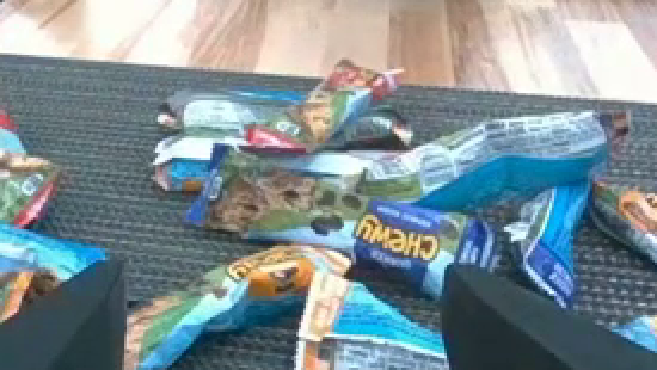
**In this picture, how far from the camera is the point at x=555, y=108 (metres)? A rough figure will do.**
0.49m.

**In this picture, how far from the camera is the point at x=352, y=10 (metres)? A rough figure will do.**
0.63m.

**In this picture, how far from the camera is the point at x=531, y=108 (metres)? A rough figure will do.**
0.49m.

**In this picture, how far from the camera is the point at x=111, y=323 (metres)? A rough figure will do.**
0.09m.

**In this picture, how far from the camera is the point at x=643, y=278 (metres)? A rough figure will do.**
0.35m.

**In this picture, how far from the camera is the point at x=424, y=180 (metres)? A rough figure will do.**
0.33m.

